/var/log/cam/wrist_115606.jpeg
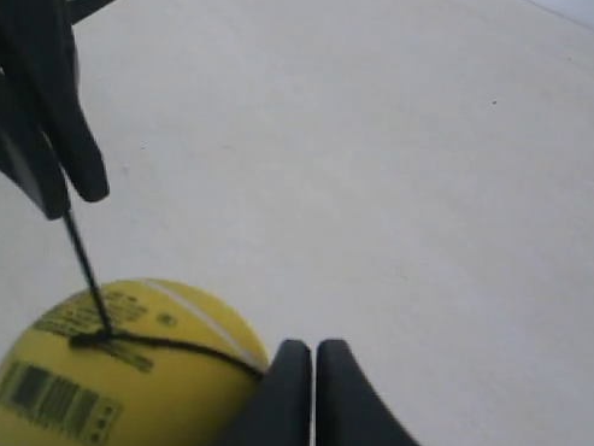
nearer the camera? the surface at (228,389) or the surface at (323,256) surface at (228,389)
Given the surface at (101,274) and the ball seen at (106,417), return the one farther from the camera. surface at (101,274)
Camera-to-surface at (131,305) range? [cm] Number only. 10.8
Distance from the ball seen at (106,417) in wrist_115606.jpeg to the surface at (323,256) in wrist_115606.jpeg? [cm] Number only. 23.9
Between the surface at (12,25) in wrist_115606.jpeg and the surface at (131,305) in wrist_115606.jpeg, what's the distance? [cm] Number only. 6.7
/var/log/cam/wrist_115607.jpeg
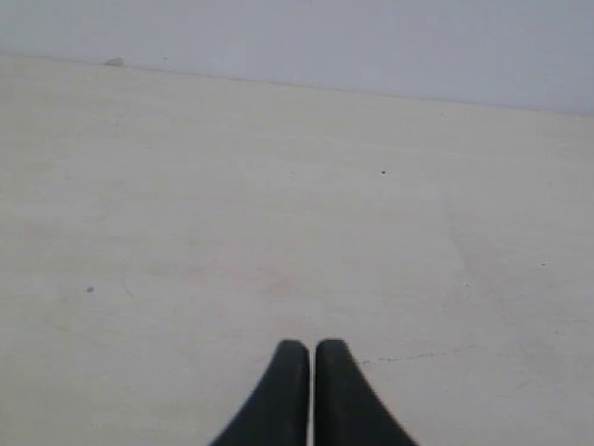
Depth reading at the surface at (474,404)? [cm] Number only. 33.2
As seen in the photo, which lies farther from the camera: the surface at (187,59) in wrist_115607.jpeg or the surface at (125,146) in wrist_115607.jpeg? surface at (187,59) in wrist_115607.jpeg
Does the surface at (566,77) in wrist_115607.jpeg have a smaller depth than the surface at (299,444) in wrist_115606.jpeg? No.
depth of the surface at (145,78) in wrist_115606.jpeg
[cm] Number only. 47.7
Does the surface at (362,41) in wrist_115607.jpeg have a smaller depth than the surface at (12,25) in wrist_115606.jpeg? No.
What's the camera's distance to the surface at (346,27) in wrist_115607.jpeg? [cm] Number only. 63.5
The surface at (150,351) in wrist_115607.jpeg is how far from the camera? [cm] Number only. 34.7
